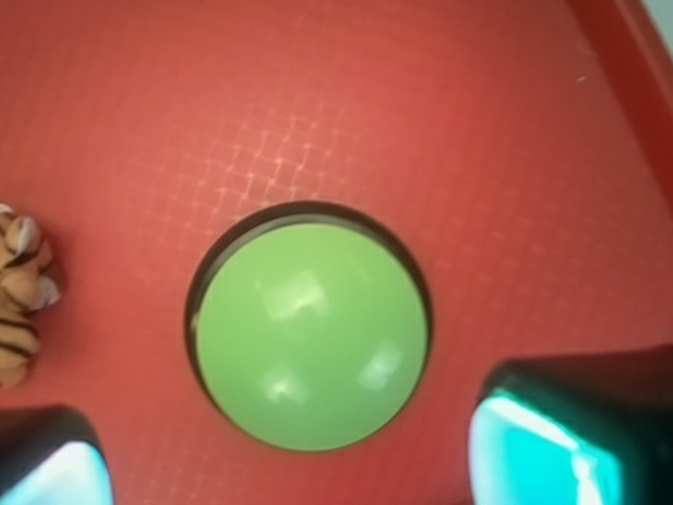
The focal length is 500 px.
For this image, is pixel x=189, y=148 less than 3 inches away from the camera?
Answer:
nope
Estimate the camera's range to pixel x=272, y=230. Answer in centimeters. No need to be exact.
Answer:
Its depth is about 15 centimeters.
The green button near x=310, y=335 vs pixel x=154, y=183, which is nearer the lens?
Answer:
The green button near x=310, y=335 sits closer.
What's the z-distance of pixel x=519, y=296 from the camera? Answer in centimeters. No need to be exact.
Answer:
Its depth is about 19 centimeters.
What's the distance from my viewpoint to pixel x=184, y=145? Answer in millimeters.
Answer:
Looks like 177 millimeters.
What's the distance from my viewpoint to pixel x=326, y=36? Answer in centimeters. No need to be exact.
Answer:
It's 18 centimeters away.
